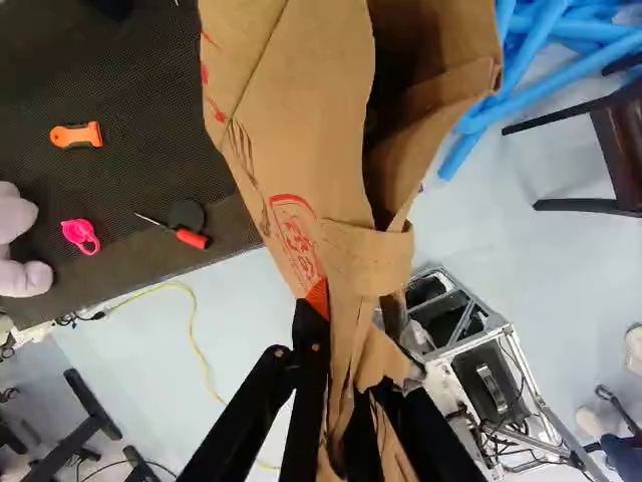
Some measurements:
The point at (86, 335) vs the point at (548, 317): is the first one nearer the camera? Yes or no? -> no
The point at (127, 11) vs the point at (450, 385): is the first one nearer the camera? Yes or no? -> yes
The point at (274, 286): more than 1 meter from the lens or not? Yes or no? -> yes
